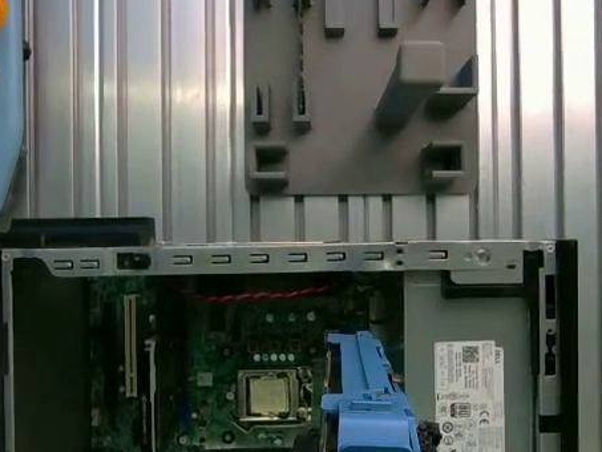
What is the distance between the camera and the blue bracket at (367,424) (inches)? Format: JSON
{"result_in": 5.2}

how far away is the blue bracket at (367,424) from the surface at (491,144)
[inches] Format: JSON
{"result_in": 15.6}

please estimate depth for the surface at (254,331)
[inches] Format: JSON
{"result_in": 18.0}

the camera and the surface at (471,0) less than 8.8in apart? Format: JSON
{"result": false}

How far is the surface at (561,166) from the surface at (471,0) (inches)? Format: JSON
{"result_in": 6.8}

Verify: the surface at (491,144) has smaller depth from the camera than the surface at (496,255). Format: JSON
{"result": false}

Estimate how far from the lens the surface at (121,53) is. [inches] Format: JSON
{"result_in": 19.2}

